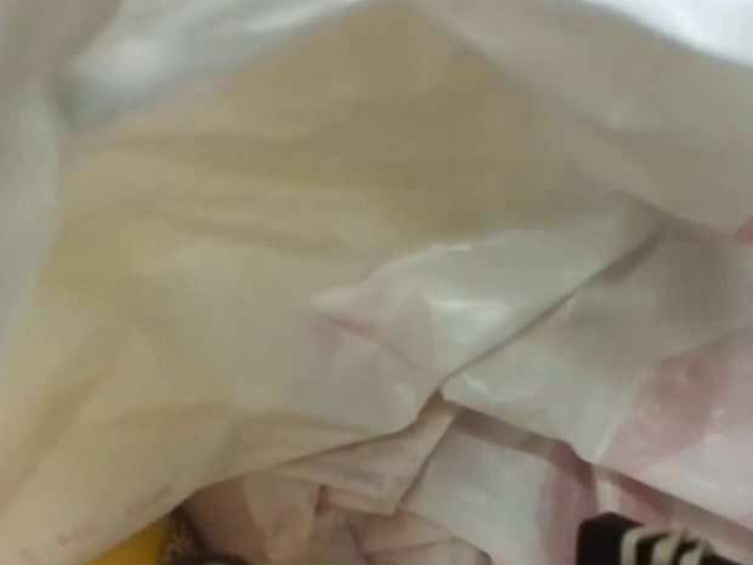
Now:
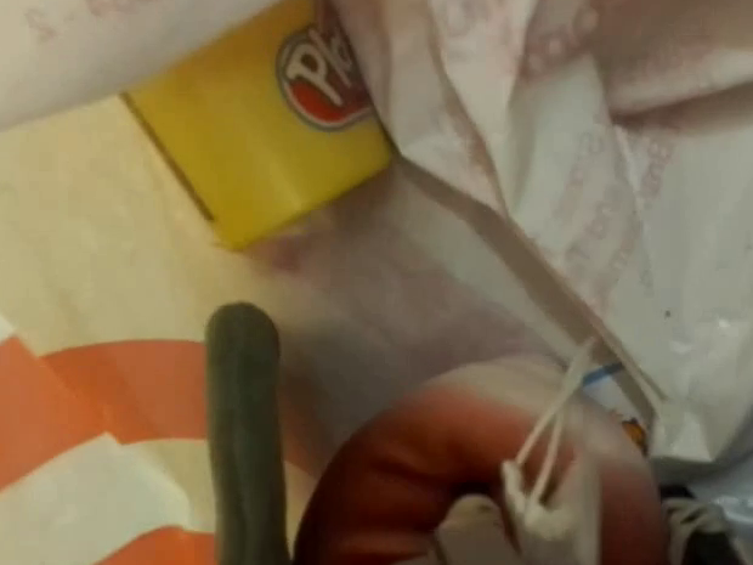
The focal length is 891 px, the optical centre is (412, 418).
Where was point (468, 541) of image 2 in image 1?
on the gripper
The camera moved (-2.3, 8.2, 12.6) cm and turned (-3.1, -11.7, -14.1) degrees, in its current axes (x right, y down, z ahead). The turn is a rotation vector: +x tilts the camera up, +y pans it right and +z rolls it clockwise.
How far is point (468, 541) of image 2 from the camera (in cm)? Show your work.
Same point in image 1: it moves with the camera, so can't triangulate
Depth ≈ 12.8 cm
